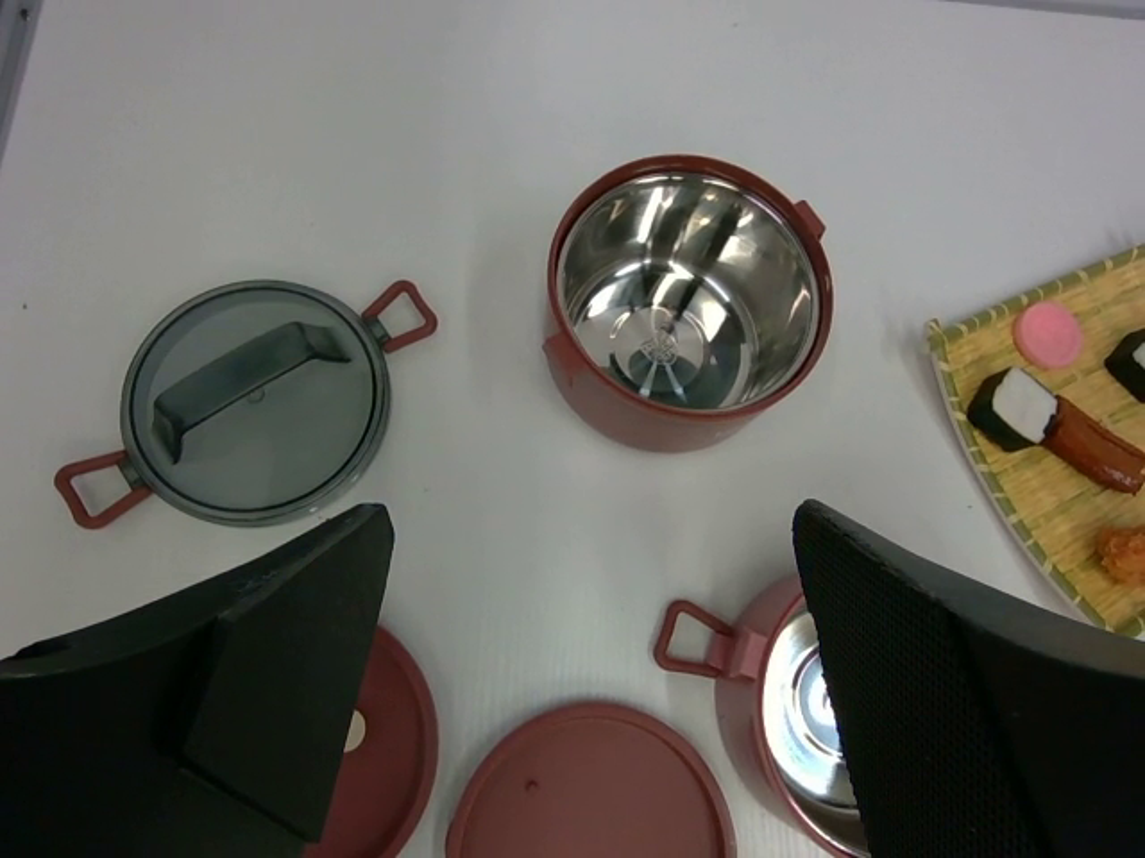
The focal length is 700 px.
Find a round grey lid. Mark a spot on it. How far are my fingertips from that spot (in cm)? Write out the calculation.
Where the fingertips would meet: at (586, 520), depth ≈ 14.9 cm
Round grey lid: at (256, 394), depth ≈ 38.6 cm
Ahead = object depth − fingertip depth = 38.6 − 14.9 = 23.7 cm
Right of the fingertips ≈ -18.1 cm
Down from the fingertips ≈ -3.9 cm
Distance = √(ahead² + right² + down²) = √(23.7² + (-18.1)² + (-3.9)²) = 30.1 cm
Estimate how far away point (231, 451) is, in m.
0.380
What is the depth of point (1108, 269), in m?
0.472
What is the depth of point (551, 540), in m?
0.396
